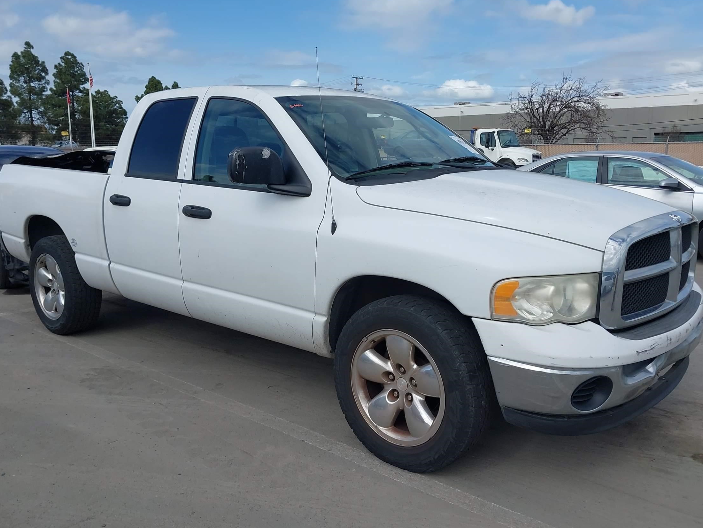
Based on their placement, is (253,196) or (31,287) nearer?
(253,196)

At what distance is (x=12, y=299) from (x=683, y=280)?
6.36 m

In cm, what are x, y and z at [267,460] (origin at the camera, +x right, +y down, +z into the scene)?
(-44, 102, 339)

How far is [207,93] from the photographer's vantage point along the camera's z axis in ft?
14.0

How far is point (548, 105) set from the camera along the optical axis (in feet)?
145

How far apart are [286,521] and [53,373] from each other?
8.41 feet

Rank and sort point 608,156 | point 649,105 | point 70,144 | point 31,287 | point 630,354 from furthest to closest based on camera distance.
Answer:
point 649,105 > point 70,144 > point 608,156 > point 31,287 > point 630,354

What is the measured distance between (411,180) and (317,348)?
1044 mm

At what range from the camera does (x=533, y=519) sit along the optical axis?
114 inches

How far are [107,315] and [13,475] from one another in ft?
9.91

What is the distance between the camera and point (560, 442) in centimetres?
362

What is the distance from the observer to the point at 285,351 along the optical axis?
5.10 m

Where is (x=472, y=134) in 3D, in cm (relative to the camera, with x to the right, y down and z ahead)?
(503, -539, 2696)

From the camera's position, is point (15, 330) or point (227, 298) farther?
point (15, 330)

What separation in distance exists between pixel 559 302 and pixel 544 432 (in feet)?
1.90

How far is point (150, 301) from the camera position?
15.0ft

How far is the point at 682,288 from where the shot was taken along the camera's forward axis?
3.43 meters

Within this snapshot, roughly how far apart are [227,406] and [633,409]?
7.73ft

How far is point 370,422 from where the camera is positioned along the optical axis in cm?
332

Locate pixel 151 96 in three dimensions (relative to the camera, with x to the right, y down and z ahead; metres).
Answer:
(-1.46, -1.22, 4.74)

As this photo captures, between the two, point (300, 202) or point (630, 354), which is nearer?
point (630, 354)

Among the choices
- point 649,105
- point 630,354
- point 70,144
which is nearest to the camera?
point 630,354

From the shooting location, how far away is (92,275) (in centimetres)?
493
